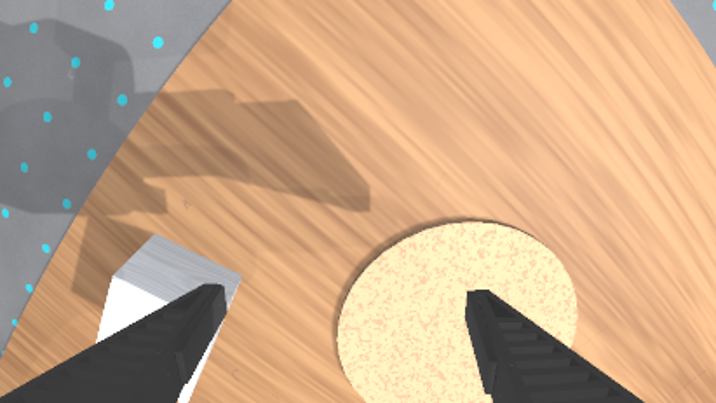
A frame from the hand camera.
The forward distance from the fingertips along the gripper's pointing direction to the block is 0.7 in.
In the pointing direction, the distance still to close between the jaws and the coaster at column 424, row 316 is 1.9 in.
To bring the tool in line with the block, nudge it left.
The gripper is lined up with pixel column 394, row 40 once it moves 0.5 in right and 2.6 in up.
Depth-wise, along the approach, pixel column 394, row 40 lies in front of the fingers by 2.0 in.
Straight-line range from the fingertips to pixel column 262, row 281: 2.5 in.
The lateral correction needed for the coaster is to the right.
